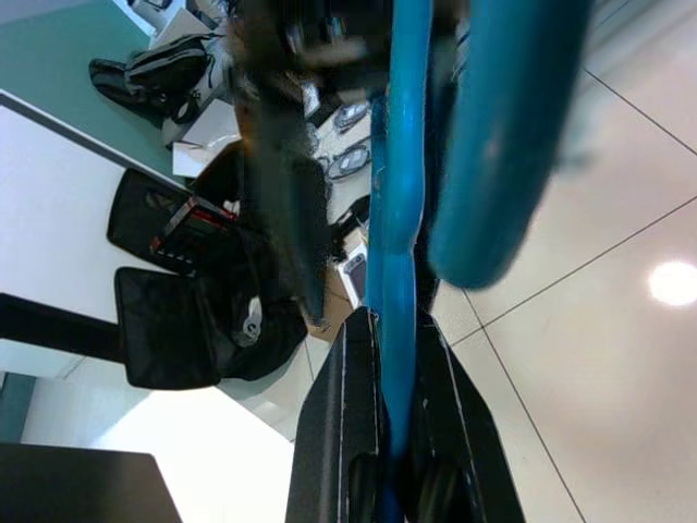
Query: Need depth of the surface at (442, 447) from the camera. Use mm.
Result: 65
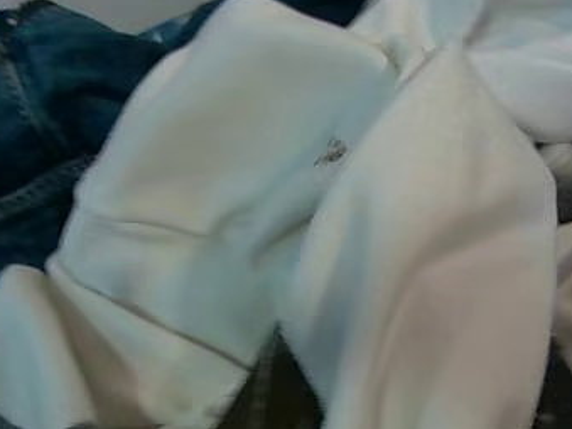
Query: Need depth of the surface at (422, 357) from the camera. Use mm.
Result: 67
